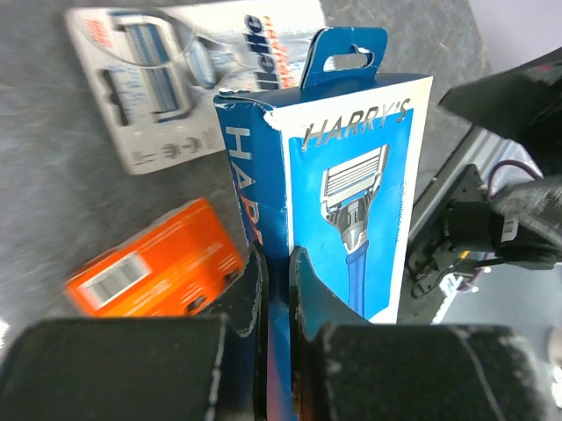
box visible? Yes.
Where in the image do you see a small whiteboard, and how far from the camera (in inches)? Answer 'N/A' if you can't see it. N/A
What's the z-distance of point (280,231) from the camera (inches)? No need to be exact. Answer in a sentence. I'd estimate 5 in.
